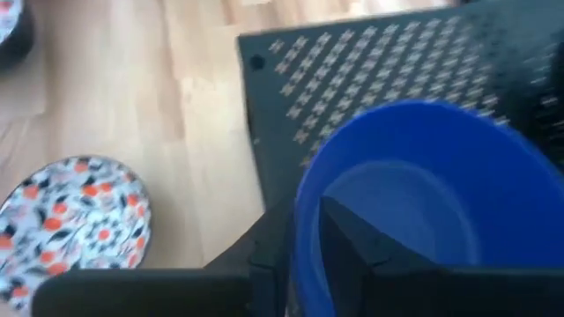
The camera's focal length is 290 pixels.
camera range to the spot at <259, 133>: 166 mm
the spot at <436, 210> distance to camera: 133 mm
deeper of the spot at <56, 257> and the spot at <30, 61>: the spot at <30, 61>
distant one of the spot at <196, 47>, the spot at <336, 66>: the spot at <196, 47>
the spot at <56, 257> to the spot at <259, 133> dist: 221 mm
the spot at <211, 18> camera range: 352 mm
